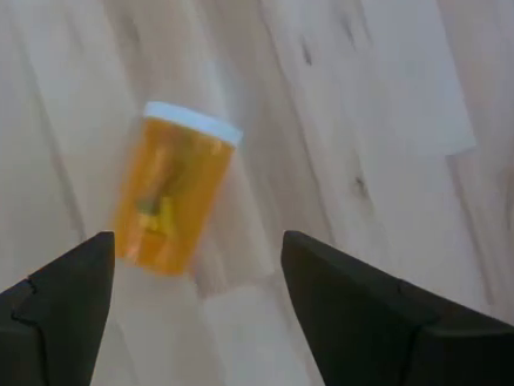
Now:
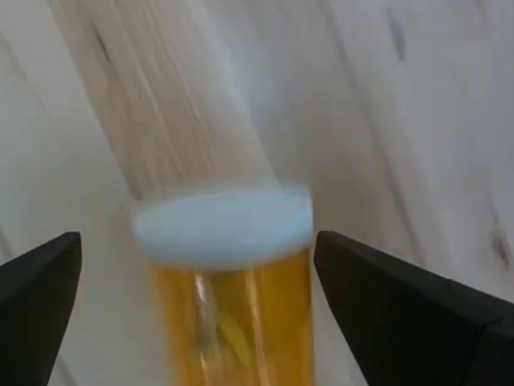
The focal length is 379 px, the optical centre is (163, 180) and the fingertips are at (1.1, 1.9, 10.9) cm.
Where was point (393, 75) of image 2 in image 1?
[303, 74]
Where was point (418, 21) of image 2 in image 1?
[317, 44]
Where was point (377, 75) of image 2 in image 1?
[294, 71]
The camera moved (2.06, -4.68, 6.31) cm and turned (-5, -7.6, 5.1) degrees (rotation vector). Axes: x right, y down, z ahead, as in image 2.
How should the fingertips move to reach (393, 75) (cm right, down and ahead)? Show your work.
Match in image 1: (303, 74)
Lens distortion: small
Corrected for the turn = (303, 74) rotated by (5, 7.6, -5.1) degrees = (356, 14)
Disparity in y = 14 − 75 = -61 px
Pixels from centre = 14 − 180 = -166 px
Depth = (focal length × move down − pixels from centre × move ahead) ÷ disparity = (379 × (-4.68) − (-166) × 6.31) ÷ (-61) = (-1773.72 − (-1047.46)) ÷ (-61) = -726.26 ÷ (-61) = 11.9 cm
Right of the camera = (x − centre x) × depth ÷ focal length = (393 − 163) × 11.9 ÷ 379 = 7.2 cm
Down from the camera = (y − centre y) × depth ÷ focal length = (75 − 180) × 11.9 ÷ 379 = -3.3 cm
Offset = (right, down, depth) − fingertips = (7.2, -3.3, 11.9) − (1.1, 1.9, 10.9) = (6.1, -5.2, 1.0) cm
Would the fingertips close on that exact spot? no
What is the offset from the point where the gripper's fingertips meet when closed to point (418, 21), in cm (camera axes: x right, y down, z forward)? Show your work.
Match in image 1: (317, 44)
Lens distortion: small
Corrected for the turn = (317, 44) rotated by (5, 7.6, -5.1) degrees = (371, -22)
Disparity in x = 371 − 418 = -47 px
Pixels from centre = 371 − 163 = 208 px
Depth = (focal length × move right − pixels from centre × move ahead) ÷ disparity = (379 × 2.06 − 208 × 6.31) ÷ (-47) = (780.74 − 1312.48) ÷ (-47) = -531.74 ÷ (-47) = 11.3 cm
Right of the camera = (x − centre x) × depth ÷ focal length = (418 − 163) × 11.3 ÷ 379 = 7.6 cm
Down from the camera = (y − centre y) × depth ÷ focal length = (21 − 180) × 11.3 ÷ 379 = -4.7 cm
Offset = (right, down, depth) − fingertips = (7.6, -4.7, 11.3) − (1.1, 1.9, 10.9) = (6.5, -6.6, 0.4) cm
Would the fingertips close on that exact spot? no
